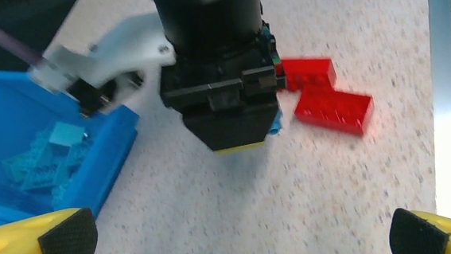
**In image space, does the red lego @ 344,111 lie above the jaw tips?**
yes

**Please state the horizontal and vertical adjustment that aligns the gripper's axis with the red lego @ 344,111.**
87 mm right, 48 mm down

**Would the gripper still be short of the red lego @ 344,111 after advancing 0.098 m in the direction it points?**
yes

